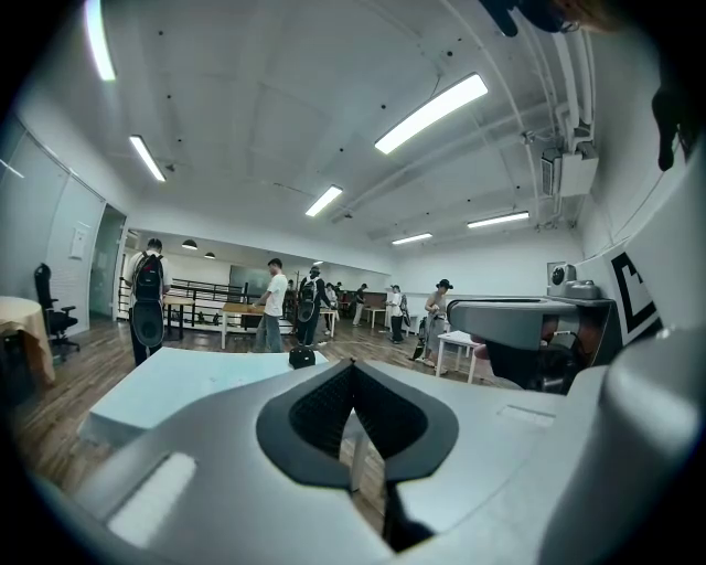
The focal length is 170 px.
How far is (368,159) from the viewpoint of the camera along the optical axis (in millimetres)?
2511

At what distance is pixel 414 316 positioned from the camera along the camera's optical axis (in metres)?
5.199

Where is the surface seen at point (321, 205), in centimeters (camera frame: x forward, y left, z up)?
(274.8, 52.0, 128.3)

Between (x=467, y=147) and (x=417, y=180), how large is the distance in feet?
3.474

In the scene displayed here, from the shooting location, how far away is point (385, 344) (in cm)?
401.3

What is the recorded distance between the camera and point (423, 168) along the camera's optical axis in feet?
7.830

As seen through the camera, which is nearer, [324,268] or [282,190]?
[282,190]

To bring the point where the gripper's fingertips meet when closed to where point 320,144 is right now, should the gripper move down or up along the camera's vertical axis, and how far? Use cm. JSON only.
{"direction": "up", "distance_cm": 225.9}

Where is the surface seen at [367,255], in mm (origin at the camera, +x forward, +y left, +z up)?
(5560, -557, 802)

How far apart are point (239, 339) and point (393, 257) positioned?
5.486m

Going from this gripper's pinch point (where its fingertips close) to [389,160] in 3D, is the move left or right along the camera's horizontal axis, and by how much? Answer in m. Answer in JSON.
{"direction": "right", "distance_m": 0.651}

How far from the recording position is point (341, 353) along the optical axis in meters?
3.210

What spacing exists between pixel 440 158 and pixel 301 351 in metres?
3.121

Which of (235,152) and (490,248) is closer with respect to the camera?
(235,152)

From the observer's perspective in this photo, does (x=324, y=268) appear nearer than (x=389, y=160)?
No

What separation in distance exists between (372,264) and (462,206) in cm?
327.4

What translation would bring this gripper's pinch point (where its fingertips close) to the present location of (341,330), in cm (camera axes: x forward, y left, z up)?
(501.6, 32.2, -157.3)

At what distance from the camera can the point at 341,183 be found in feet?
10.663

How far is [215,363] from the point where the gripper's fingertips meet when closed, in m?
1.129

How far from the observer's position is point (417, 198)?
3.205 m

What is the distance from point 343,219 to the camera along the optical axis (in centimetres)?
459.4

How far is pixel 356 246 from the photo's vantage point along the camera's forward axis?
5312mm

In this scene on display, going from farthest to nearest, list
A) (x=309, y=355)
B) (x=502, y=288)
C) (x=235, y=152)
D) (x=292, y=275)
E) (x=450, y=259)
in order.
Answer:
(x=292, y=275) → (x=450, y=259) → (x=502, y=288) → (x=235, y=152) → (x=309, y=355)

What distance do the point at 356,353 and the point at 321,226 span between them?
3.480 meters

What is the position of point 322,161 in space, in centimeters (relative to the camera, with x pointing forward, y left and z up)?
(265.2, 52.3, 214.8)

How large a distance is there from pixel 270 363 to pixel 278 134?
3101 mm

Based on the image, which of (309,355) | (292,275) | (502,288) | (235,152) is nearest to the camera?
(309,355)
